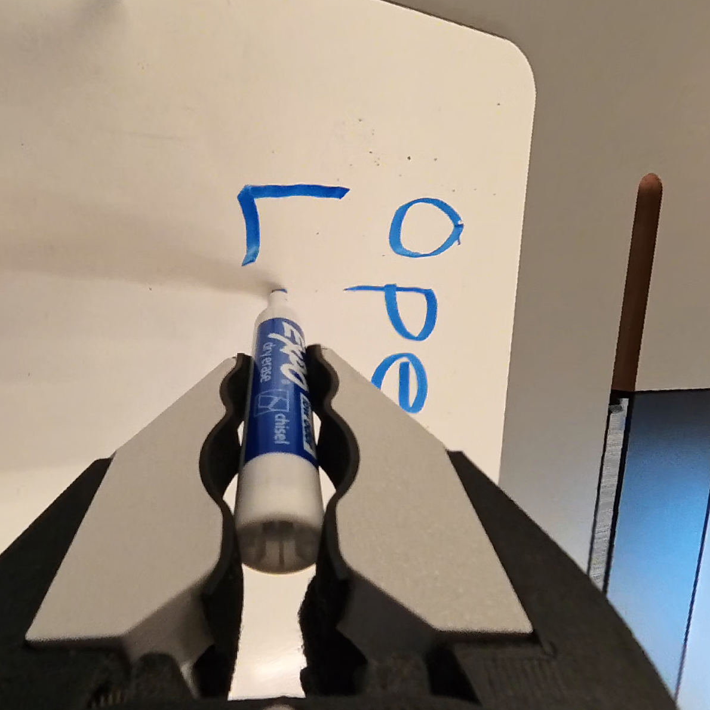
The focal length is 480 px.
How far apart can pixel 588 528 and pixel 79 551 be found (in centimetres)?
30.0

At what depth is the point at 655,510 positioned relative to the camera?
32.9cm

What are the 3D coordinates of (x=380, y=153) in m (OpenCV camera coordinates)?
(0.007, -0.080, 0.208)

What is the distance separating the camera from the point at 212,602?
0.065m

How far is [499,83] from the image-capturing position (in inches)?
9.28

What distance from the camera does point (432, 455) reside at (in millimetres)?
96

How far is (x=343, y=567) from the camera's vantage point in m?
0.070

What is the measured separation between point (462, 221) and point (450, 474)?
0.164 metres

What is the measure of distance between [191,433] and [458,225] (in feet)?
0.566

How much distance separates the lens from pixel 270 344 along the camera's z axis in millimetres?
137

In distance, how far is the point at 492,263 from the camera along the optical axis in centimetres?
24.2

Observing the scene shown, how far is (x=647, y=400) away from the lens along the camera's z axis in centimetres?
31.3

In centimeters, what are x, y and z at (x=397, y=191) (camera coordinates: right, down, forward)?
(1.5, -6.6, 21.3)

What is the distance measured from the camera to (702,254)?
1.064ft

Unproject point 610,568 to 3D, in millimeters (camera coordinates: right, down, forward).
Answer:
(154, 134, 313)
